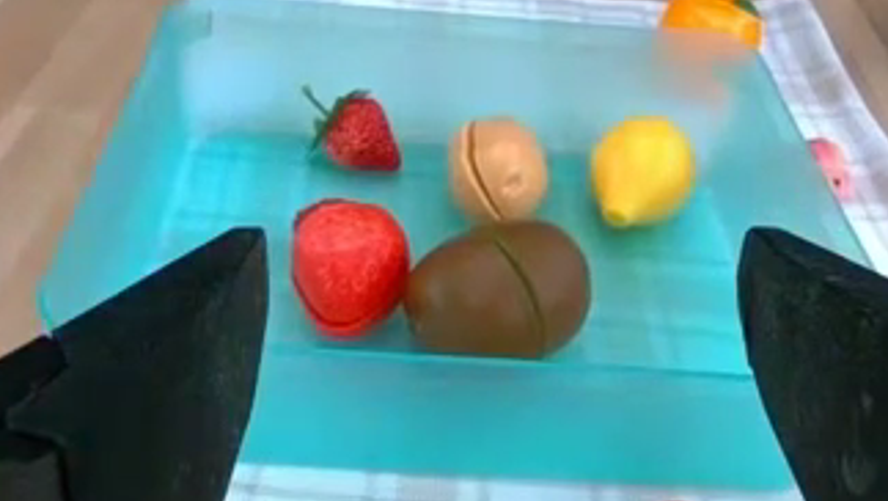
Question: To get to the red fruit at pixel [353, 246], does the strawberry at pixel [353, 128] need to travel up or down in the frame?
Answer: Down.

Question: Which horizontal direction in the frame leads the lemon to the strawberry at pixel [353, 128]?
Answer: Left.

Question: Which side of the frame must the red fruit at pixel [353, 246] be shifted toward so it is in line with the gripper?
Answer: Right.

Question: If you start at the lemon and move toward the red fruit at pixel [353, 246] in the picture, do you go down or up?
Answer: Down.

